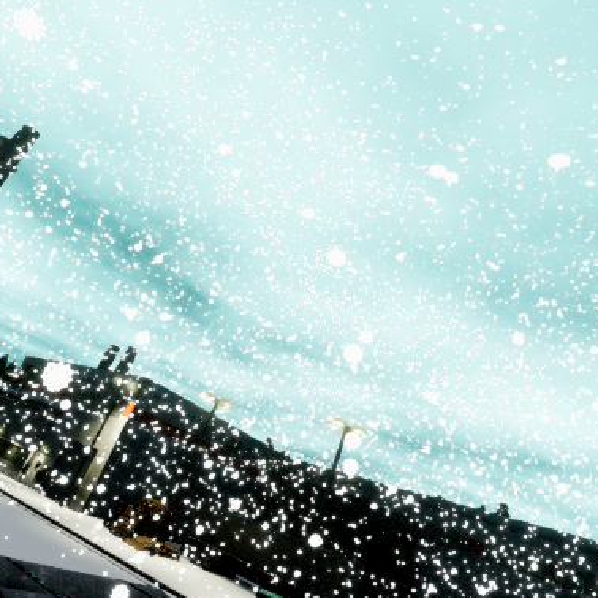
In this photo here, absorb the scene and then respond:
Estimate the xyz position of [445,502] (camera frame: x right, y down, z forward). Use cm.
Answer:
(1343, 1837, 4696)

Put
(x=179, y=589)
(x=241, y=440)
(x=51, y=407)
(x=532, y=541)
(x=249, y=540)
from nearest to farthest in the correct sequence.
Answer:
(x=179, y=589)
(x=249, y=540)
(x=532, y=541)
(x=51, y=407)
(x=241, y=440)

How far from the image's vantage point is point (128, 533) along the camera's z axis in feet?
114

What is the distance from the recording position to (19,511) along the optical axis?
3147 centimetres

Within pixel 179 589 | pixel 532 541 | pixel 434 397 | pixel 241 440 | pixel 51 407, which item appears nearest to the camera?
pixel 434 397

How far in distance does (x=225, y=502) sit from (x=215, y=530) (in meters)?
11.3

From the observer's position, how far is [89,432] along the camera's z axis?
45.0 meters

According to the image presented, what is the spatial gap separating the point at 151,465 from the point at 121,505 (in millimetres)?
7002

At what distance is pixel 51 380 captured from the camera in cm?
330

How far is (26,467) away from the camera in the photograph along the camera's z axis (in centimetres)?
4709

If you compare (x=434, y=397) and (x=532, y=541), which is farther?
(x=532, y=541)

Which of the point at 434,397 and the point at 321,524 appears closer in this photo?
the point at 434,397

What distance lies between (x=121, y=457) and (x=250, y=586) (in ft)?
46.5

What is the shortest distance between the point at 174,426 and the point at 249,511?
9.87 metres

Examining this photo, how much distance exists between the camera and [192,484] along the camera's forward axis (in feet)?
159

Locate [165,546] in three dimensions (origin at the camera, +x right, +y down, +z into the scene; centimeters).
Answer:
(-866, 1611, 3470)

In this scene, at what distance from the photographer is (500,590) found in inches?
1632

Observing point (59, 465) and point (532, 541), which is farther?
point (59, 465)

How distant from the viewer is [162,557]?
1308 inches

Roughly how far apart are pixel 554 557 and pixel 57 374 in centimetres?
4731

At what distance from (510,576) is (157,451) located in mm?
30765

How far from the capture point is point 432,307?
45.9 feet

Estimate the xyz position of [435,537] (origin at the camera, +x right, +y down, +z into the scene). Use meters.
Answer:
(12.33, 21.10, 46.27)
